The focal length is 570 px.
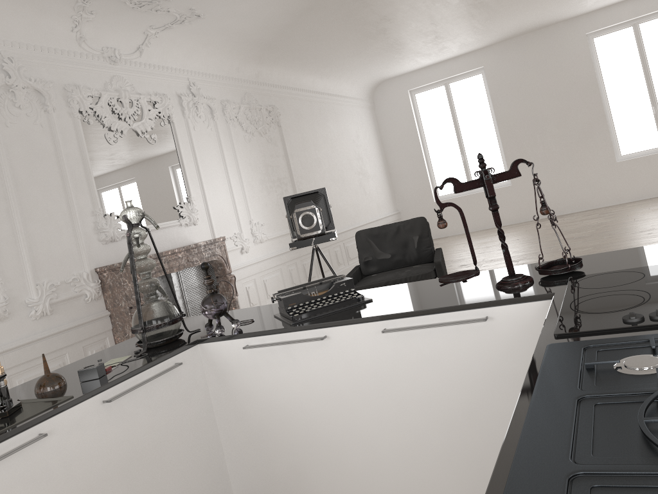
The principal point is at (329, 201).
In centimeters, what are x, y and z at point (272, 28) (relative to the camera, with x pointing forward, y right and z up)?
(770, -77, 234)

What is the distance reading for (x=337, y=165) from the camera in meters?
10.9

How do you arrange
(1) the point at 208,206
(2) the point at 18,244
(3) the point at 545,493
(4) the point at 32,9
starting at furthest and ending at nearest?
(1) the point at 208,206 > (4) the point at 32,9 > (2) the point at 18,244 > (3) the point at 545,493

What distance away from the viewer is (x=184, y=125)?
23.6ft

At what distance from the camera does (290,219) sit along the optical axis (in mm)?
6525

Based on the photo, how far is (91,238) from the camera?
5605mm

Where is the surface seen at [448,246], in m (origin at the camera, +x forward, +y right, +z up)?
(11.06, 2.33, -0.87)

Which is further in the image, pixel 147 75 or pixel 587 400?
pixel 147 75

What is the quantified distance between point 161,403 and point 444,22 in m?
8.58

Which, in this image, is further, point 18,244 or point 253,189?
point 253,189

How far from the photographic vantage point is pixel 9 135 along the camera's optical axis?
5.07m

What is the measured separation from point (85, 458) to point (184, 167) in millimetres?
5387

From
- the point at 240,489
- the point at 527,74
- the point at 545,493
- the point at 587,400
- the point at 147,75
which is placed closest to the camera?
the point at 545,493

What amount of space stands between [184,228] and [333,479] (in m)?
5.00

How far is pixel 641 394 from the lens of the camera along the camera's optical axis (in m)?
0.94

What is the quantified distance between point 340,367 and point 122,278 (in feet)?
12.8

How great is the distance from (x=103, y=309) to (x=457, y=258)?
555 centimetres

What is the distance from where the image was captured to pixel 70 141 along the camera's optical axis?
563 centimetres

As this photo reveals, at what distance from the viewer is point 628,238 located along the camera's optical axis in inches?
289

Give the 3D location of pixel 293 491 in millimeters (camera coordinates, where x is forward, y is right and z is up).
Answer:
(2277, -140, -1160)

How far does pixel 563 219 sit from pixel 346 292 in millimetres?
9549

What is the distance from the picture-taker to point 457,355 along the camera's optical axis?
192cm

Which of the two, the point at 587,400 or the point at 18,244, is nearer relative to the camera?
the point at 587,400
